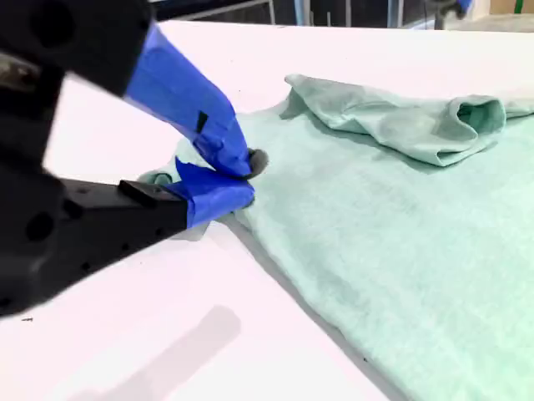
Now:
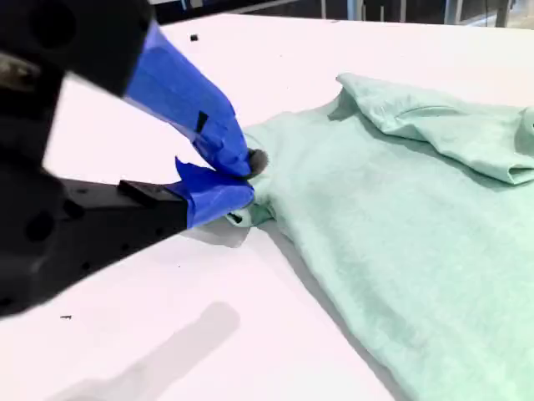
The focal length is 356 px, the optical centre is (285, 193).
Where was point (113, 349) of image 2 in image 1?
[79, 342]
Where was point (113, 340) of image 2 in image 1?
[78, 334]
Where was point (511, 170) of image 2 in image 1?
[439, 154]
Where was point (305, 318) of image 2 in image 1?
[265, 295]
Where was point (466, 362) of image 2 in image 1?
[403, 314]
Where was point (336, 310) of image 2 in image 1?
[292, 285]
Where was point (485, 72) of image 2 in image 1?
[419, 71]
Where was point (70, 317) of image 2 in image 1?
[32, 319]
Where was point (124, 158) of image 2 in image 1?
[76, 165]
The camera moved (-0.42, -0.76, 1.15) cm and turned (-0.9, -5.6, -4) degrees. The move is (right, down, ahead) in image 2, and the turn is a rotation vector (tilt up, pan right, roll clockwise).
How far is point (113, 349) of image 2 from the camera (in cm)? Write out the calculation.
In image 1: (79, 342)
Lens distortion: too large to triangulate
Estimated depth: about 12.5 cm
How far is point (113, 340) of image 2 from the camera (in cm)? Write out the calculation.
In image 1: (78, 334)
Lens distortion: too large to triangulate
Estimated depth: about 12.8 cm
